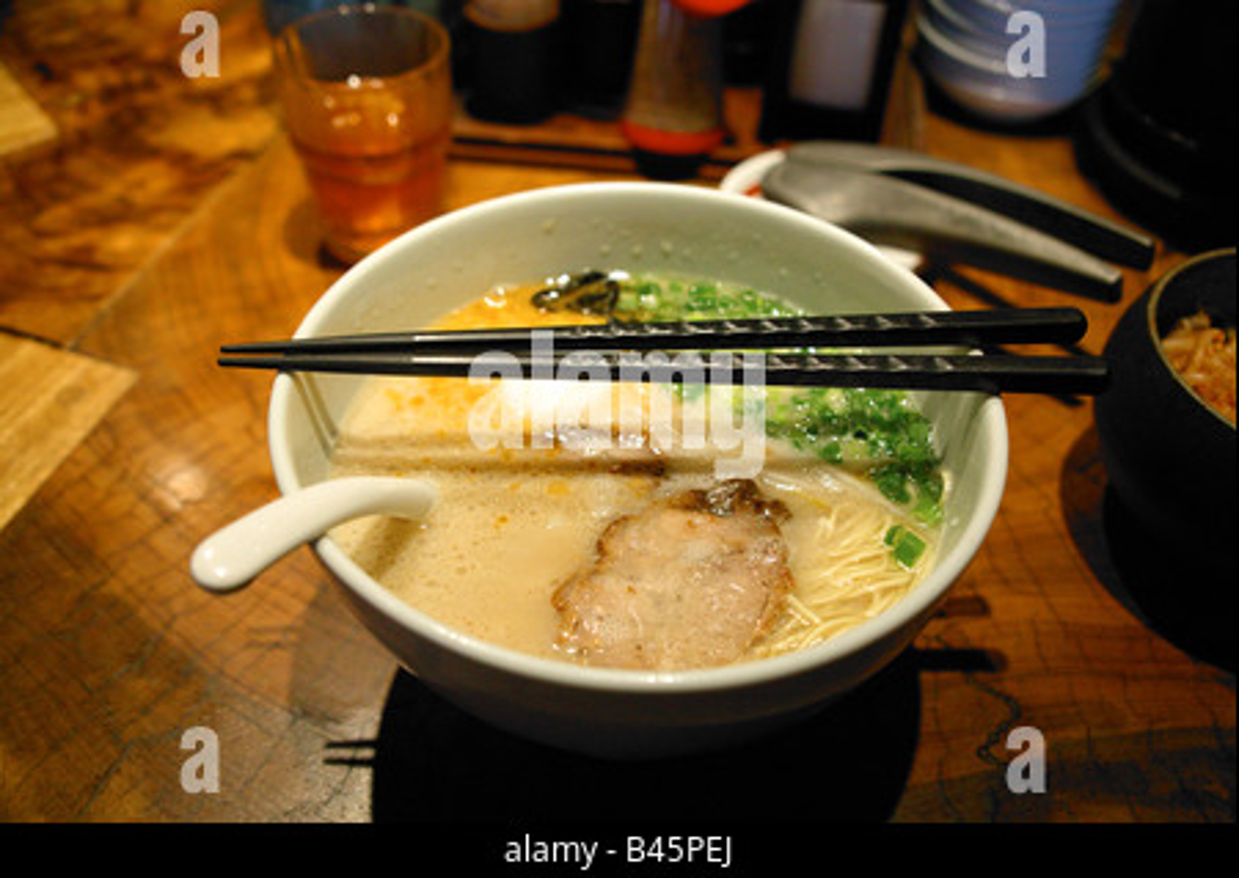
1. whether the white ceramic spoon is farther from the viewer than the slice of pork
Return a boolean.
False
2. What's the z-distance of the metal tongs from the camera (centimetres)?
45 cm.
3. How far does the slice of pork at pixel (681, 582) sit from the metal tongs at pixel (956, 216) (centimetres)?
21 cm.
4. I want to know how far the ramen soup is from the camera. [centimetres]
34 cm.
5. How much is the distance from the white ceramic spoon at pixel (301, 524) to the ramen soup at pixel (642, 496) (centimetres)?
11 cm.
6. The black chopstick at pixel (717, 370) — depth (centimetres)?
32 cm.
